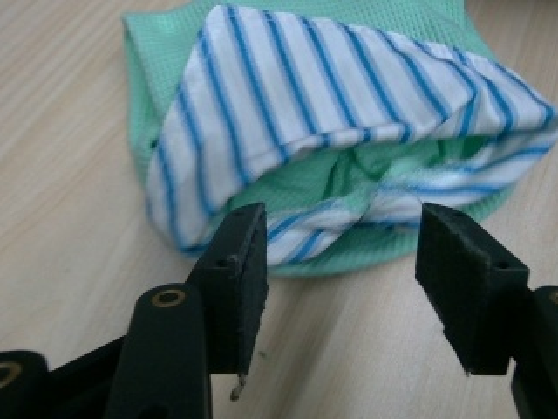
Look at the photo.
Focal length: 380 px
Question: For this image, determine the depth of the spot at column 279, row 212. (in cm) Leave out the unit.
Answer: 14.0

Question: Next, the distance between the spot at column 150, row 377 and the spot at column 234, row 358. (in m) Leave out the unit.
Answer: 0.023

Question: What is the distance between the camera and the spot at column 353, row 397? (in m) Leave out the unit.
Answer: 0.133

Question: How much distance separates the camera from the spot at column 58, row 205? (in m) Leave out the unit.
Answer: 0.155

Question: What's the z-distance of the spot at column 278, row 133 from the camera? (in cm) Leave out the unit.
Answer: 13.5

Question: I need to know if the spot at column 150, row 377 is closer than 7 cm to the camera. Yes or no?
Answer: yes

